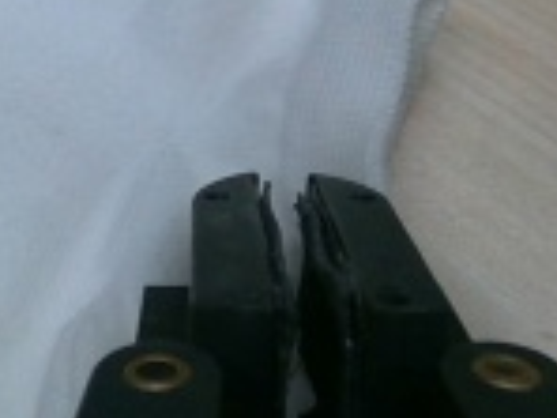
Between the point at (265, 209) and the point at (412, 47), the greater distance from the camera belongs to the point at (412, 47).
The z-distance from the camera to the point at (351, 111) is 104 millimetres.
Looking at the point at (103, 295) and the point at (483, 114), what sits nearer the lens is the point at (103, 295).
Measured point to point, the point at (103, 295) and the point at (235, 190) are 21 millimetres apart.
